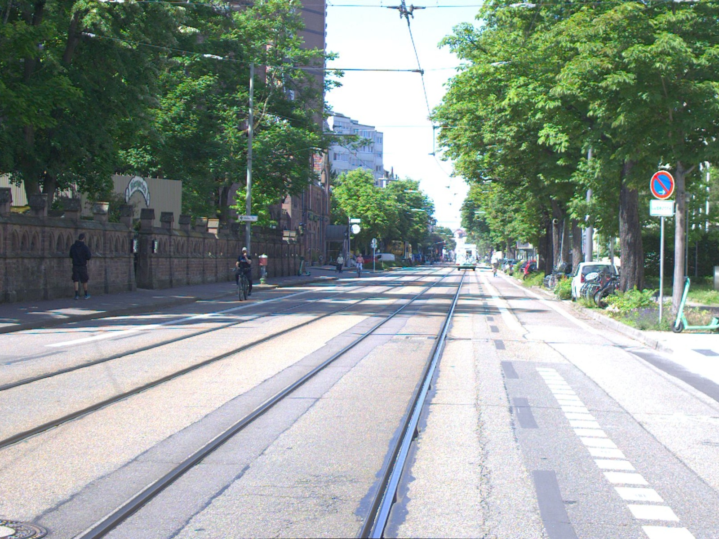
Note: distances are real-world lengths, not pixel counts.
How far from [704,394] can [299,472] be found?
8.56 meters

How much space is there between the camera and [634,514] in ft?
29.1

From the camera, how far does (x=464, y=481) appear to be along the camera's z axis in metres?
10.1

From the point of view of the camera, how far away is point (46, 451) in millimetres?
11118

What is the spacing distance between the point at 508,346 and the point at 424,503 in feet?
52.0

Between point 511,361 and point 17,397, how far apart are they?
325 inches

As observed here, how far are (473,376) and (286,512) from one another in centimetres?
984

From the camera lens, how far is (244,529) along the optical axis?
26.8ft

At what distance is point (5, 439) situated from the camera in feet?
38.2

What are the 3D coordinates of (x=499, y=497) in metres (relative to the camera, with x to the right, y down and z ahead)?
(0.86, 1.39, 9.43)

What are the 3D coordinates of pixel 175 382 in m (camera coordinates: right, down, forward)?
(-2.01, 1.22, 16.82)

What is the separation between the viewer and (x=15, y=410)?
45.2 ft

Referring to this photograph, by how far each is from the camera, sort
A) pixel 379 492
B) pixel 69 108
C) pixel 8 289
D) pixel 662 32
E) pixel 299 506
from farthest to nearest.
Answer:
pixel 69 108 → pixel 8 289 → pixel 662 32 → pixel 379 492 → pixel 299 506

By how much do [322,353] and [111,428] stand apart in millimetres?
9384

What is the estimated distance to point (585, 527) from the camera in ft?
27.6

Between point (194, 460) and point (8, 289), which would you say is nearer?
point (194, 460)

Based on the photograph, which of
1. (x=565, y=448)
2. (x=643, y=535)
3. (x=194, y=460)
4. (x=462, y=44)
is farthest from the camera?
(x=462, y=44)

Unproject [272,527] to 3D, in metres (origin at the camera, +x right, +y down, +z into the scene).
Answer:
(-0.47, 1.38, 8.25)

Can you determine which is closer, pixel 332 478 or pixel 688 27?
pixel 332 478

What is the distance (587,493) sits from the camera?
31.7 ft

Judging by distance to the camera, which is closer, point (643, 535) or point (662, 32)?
point (643, 535)

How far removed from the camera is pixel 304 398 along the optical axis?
15303mm

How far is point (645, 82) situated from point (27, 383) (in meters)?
19.3
